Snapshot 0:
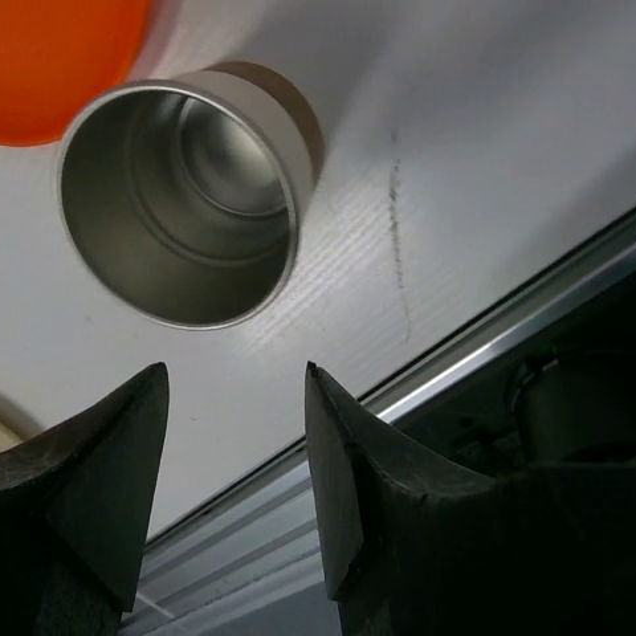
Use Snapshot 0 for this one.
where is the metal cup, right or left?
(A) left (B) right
(A)
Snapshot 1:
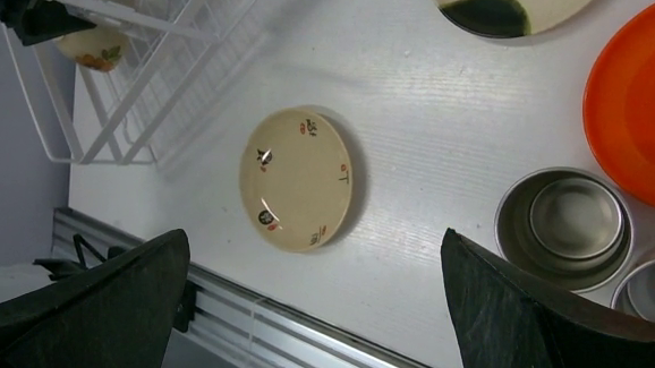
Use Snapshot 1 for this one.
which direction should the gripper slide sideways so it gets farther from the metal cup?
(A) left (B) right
(A)
